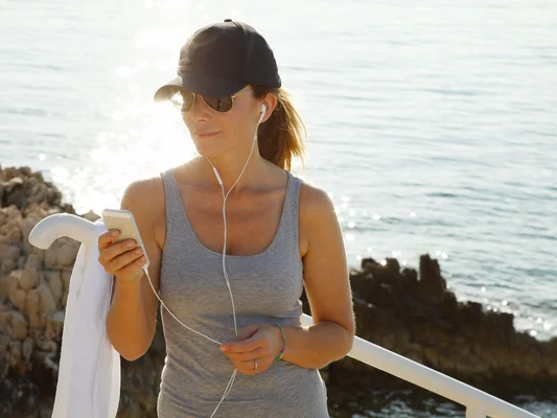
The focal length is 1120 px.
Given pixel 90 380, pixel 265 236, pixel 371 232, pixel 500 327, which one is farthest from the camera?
pixel 371 232

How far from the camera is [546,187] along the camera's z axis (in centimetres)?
2320

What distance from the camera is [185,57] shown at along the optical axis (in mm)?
2792

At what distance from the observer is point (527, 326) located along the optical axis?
16.2 metres

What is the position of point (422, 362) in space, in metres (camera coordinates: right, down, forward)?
(1.62, 1.72, 12.51)

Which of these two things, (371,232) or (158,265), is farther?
(371,232)

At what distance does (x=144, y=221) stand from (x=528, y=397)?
34.5 feet

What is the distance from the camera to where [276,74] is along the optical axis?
2906 millimetres

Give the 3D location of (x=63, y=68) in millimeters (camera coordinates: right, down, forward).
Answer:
(-6173, -4030, 32069)

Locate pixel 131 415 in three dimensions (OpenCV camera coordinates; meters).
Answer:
(-1.05, 1.47, 7.94)

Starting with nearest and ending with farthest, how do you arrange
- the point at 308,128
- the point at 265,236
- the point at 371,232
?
the point at 265,236, the point at 371,232, the point at 308,128

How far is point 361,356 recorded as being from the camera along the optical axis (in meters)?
3.08

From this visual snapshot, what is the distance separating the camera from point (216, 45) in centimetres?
277

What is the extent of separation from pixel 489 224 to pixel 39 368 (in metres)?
14.5

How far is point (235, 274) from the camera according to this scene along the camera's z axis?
2.83 m

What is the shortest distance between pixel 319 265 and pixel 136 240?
2.22 feet

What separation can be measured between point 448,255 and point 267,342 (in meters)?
17.0

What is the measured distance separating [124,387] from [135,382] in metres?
0.08

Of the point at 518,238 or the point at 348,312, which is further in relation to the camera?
the point at 518,238

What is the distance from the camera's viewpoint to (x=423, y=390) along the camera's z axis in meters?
12.7

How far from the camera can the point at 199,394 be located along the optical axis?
2835 millimetres

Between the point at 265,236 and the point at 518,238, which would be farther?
the point at 518,238

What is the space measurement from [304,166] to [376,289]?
30.5ft
